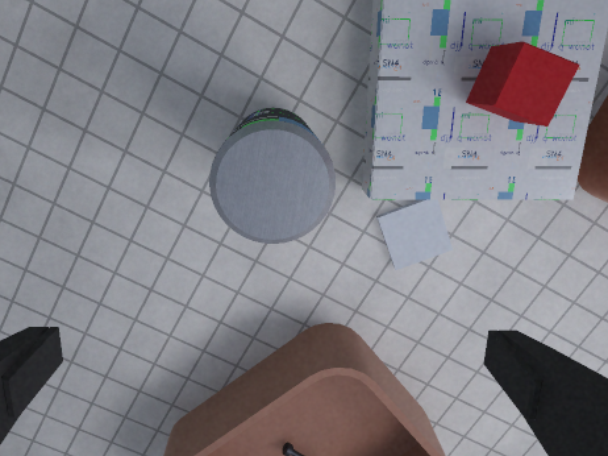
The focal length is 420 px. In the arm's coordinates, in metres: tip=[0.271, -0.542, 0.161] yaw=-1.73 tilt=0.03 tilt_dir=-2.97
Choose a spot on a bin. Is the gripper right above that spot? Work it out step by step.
Bin: at (316, 428)
Going straight down, the gripper lands at: (274, 199)
Gap right in the image ≈ 0.043 m
Gap up in the image ≈ -0.261 m
Image right, in the arm's axes = (cos(yaw), sin(yaw)) = (cos(-1.73), sin(-1.73)) = (-0.159, -0.987)
Image up, in the arm's axes = (-sin(yaw), cos(yaw)) = (0.987, -0.159)
Move = gap right · image right + gap up · image up = 0.043 · (-0.159, -0.987) + (-0.261) · (0.987, -0.159) = (-0.264, -0.001) m
Target = tip + move = (0.271, -0.542) + (-0.264, -0.001) = (0.007, -0.543) m
Distance to move = √((-0.264)² + (-0.001)²) = 0.264 m
Lined up (within 0.02 m)? 0.264 ≥ 0.02, so no
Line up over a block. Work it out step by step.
Block: at (521, 83)
Going straight down, the gripper lands at: (274, 199)
Gap right in the image ≈ 0.149 m
Gap up in the image ≈ 0.060 m
Image right, in the arm's axes = (cos(yaw), sin(yaw)) = (cos(-1.73), sin(-1.73)) = (-0.159, -0.987)
Image up, in the arm's axes = (-sin(yaw), cos(yaw)) = (0.987, -0.159)
Move = gap right · image right + gap up · image up = 0.149 · (-0.159, -0.987) + 0.060 · (0.987, -0.159) = (0.036, -0.157) m
Target = tip + move = (0.271, -0.542) + (0.036, -0.157) = (0.307, -0.699) m
Distance to move = √(0.036² + (-0.157)²) = 0.161 m
Lined up to begin with (within 0.02 m)? 0.161 ≥ 0.02, so no
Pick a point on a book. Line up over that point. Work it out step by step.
Book: at (470, 3)
Going straight down, the gripper lands at: (274, 199)
Gap right in the image ≈ 0.129 m
Gap up in the image ≈ 0.112 m
Image right, in the arm's axes = (cos(yaw), sin(yaw)) = (cos(-1.73), sin(-1.73)) = (-0.159, -0.987)
Image up, in the arm's axes = (-sin(yaw), cos(yaw)) = (0.987, -0.159)
Move = gap right · image right + gap up · image up = 0.129 · (-0.159, -0.987) + 0.112 · (0.987, -0.159) = (0.090, -0.145) m
Target = tip + move = (0.271, -0.542) + (0.090, -0.145) = (0.361, -0.687) m
Distance to move = √(0.090² + (-0.145)²) = 0.171 m
Lined up to begin with (within 0.02 m)? 0.171 ≥ 0.02, so no
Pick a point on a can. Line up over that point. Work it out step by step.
Can: at (273, 178)
Going straight down, the gripper lands at: (274, 199)
Gap right in the image ≈ -0.001 m
Gap up in the image ≈ 0.012 m
Image right, in the arm's axes = (cos(yaw), sin(yaw)) = (cos(-1.73), sin(-1.73)) = (-0.159, -0.987)
Image up, in the arm's axes = (-sin(yaw), cos(yaw)) = (0.987, -0.159)
Move = gap right · image right + gap up · image up = -0.001 · (-0.159, -0.987) + 0.012 · (0.987, -0.159) = (0.012, -0.001) m
Target = tip + move = (0.271, -0.542) + (0.012, -0.001) = (0.283, -0.543) m
Distance to move = √(0.012² + (-0.001)²) = 0.012 m
Lined up to begin with (within 0.02 m)? 0.012 < 0.02, so yes
